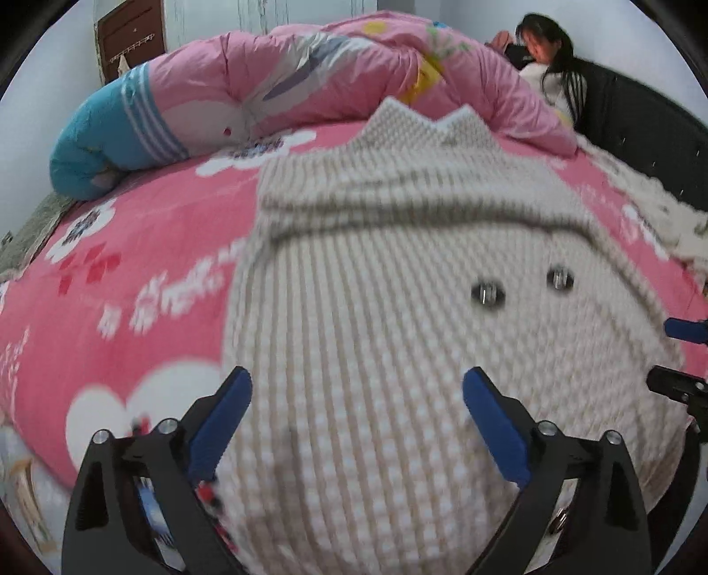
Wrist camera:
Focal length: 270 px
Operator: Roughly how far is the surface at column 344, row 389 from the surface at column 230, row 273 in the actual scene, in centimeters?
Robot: ~15.0 centimeters
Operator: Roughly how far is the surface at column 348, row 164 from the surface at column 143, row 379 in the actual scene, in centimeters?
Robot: ~29.6 centimeters
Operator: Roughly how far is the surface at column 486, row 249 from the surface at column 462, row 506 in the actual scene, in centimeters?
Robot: ~20.0 centimeters
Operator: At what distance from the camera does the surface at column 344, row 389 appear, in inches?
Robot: ~6.0 inches
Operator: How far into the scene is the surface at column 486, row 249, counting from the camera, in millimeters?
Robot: ~218 millimeters
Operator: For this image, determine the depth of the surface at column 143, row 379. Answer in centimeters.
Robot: ~15.6 centimeters
